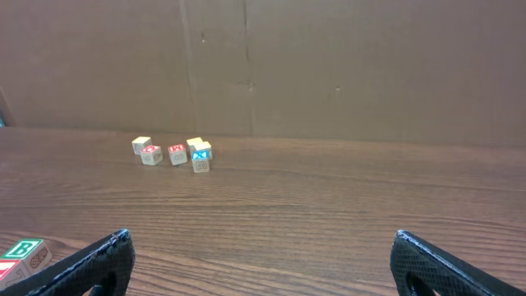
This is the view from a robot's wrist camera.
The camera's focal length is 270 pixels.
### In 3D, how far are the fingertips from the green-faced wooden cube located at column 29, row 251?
35.3 centimeters.

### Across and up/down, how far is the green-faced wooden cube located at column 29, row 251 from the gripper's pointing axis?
26.9 centimeters left, then 16.7 centimeters down.

